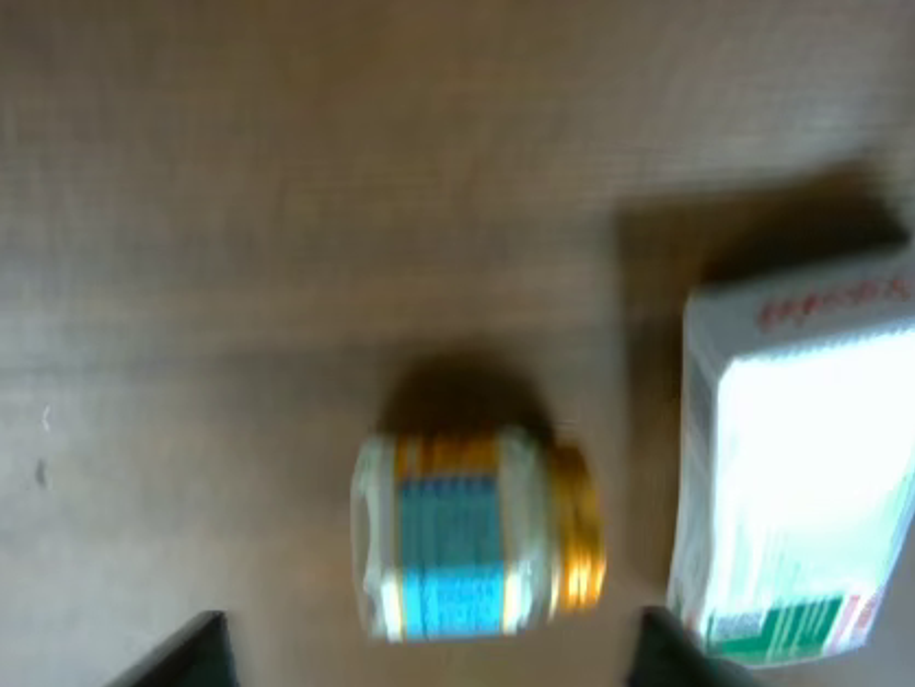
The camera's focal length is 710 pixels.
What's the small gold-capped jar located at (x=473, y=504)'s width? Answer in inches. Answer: 2.0 in
